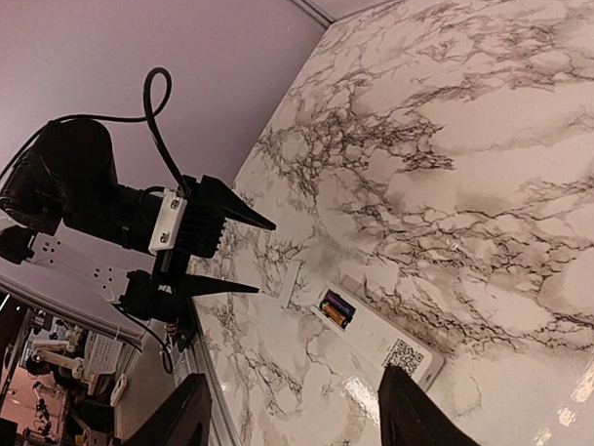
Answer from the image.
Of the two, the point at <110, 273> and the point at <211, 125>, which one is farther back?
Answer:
point at <211, 125>
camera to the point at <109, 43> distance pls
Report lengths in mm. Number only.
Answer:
610
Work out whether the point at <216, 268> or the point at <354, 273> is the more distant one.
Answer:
point at <216, 268>
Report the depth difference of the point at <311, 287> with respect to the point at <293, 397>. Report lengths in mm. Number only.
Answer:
61
